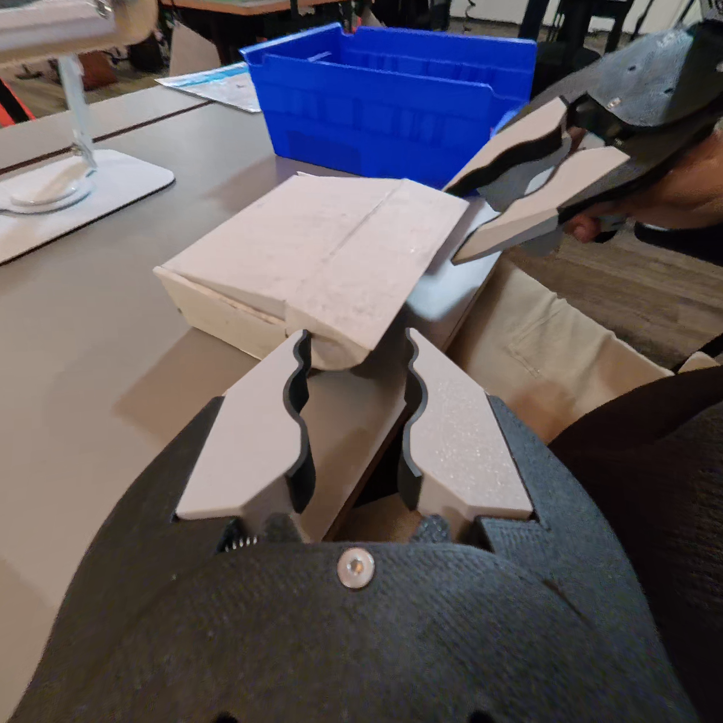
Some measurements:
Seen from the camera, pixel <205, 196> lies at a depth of 35 centimetres.
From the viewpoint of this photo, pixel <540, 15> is 118 centimetres away.
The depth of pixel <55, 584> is 14 centimetres.
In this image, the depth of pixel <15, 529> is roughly 15 centimetres.
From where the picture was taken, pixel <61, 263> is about 28 centimetres away.
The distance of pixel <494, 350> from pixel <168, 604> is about 31 centimetres.
